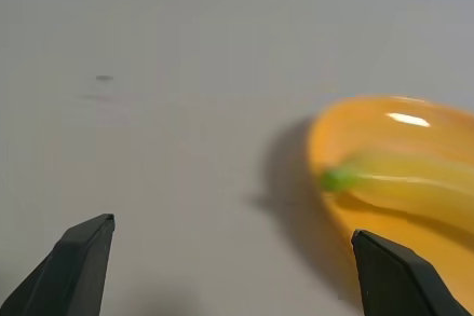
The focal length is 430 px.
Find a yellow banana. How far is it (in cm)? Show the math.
Pixel: (457, 194)
Edge pixels: (435, 219), (458, 163)
Size in pixels = sqrt((458 - 435)^2 + (219 - 163)^2) = 61 px
Physical size: about 3.1 cm
Distance from the camera = focal length * physical size / size in pixels = 430 * 3.1 / 61 = 21.9 cm
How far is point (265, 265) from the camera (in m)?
0.194
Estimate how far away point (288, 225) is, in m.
0.213
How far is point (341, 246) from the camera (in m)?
0.210
